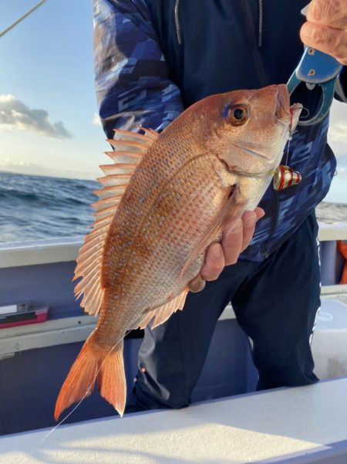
Q1. Depth estimate for the navy blue pants at pixel x=257, y=312, please. I need it in mm. Format: JSON
A1. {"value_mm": 1025}

